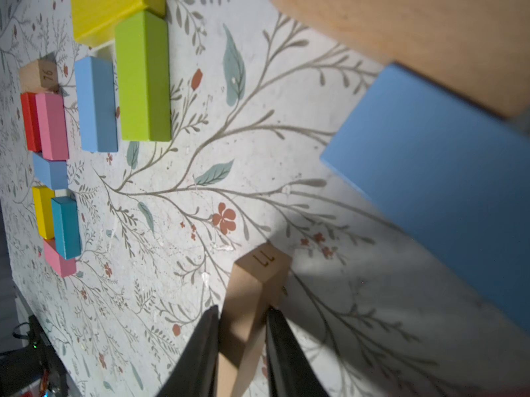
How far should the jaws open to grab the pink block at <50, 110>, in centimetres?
2.7 centimetres
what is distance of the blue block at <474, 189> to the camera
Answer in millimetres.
52 millimetres
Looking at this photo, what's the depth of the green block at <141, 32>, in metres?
0.113 metres
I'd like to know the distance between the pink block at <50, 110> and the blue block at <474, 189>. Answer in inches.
12.0 inches
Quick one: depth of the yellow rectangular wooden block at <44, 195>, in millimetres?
272 millimetres
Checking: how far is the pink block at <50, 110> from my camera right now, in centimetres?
21.7 centimetres
